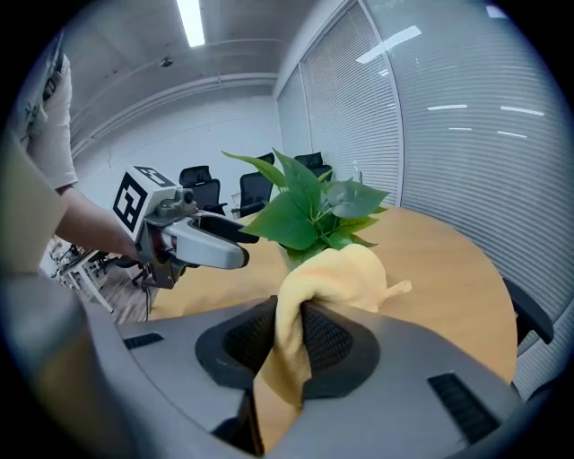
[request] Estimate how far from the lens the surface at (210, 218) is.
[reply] roughly 0.19 m
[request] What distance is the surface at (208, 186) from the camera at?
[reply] roughly 1.29 m
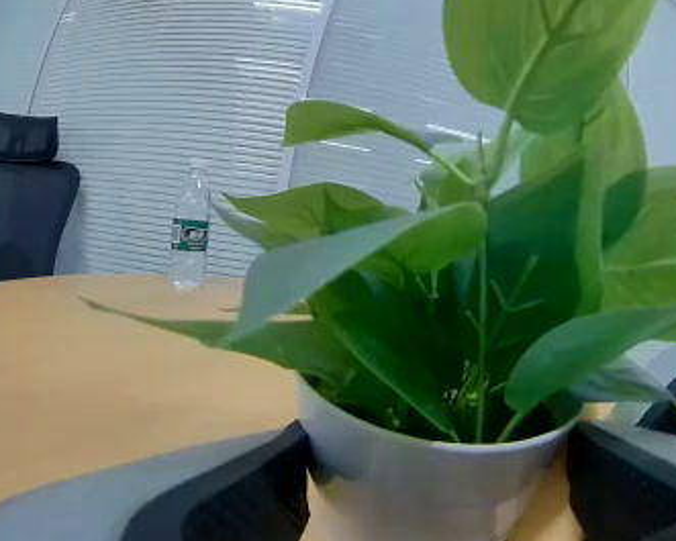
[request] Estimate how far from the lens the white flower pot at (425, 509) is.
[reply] roughly 0.08 m
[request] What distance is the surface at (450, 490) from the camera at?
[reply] roughly 0.08 m
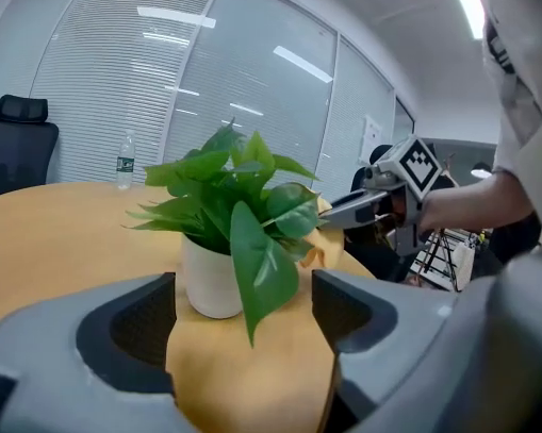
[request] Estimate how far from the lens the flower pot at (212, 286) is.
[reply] roughly 0.15 m
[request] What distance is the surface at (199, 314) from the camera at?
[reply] roughly 0.17 m
